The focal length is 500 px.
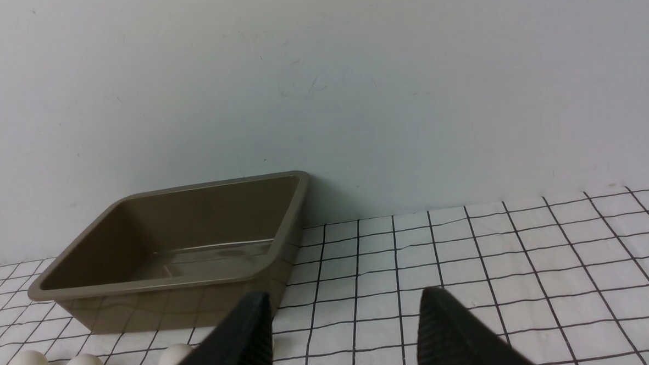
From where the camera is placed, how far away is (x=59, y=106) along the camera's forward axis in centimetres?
68.9

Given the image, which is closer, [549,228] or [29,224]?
[549,228]

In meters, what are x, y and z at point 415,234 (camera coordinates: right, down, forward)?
(0.116, 0.066, 0.633)

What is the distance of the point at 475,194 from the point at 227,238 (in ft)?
1.150

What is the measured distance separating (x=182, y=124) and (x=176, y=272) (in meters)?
0.204

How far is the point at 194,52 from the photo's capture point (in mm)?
620

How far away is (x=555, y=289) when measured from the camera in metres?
0.493

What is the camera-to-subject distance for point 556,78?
0.568 metres

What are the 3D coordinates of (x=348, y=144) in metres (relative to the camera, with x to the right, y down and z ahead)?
(0.031, -0.049, 0.648)

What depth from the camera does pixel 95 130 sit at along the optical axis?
2.292 ft

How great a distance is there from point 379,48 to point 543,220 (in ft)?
0.924

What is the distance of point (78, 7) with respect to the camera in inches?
24.26

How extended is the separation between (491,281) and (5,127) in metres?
0.686

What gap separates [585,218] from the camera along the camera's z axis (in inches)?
22.82

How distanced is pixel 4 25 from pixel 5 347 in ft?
1.345

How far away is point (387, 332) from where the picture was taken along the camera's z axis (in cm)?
49.5

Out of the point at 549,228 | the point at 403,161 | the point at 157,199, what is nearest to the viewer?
the point at 549,228

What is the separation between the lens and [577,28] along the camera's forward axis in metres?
0.539

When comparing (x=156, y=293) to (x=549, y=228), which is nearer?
(x=156, y=293)

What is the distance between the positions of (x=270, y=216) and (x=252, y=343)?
0.602 metres

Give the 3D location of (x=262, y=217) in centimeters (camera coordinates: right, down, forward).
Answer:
(-8.6, 4.9, 69.7)

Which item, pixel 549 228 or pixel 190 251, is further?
pixel 190 251

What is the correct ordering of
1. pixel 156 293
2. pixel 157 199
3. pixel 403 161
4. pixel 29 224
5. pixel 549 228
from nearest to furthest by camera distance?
pixel 156 293
pixel 549 228
pixel 403 161
pixel 157 199
pixel 29 224
